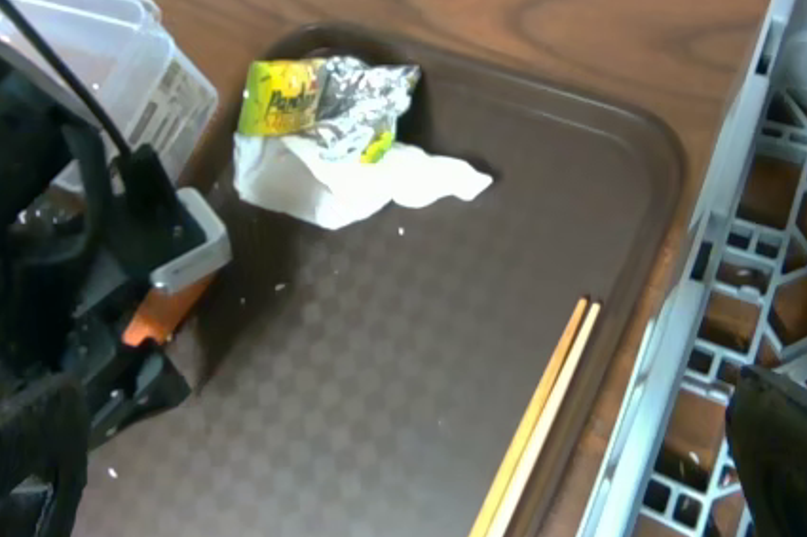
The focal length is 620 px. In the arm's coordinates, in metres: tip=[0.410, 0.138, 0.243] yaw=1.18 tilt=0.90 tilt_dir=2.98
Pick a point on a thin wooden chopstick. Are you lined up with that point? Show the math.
Thin wooden chopstick: pixel (532, 410)
Spot straight below the gripper: (553, 464)
Offset right in the image ≈ -0.008 m
Offset up in the image ≈ 0.026 m
Image right, in the arm's axes = (cos(yaw), sin(yaw)) = (cos(1.18), sin(1.18)) = (0.381, 0.925)
Image up, in the arm's axes = (-sin(yaw), cos(yaw)) = (-0.925, 0.381)
Move = offset right × image right + offset up × image up = -0.008 × (0.381, 0.925) + 0.026 × (-0.925, 0.381) = (-0.027, 0.003) m
New position = tip + move = (0.410, 0.138) + (-0.027, 0.003) = (0.383, 0.141) m
Length of the move = √((-0.027)² + 0.003²) = 0.027 m
Lined up (within 0.02 m)? 0.027 ≥ 0.02, so no
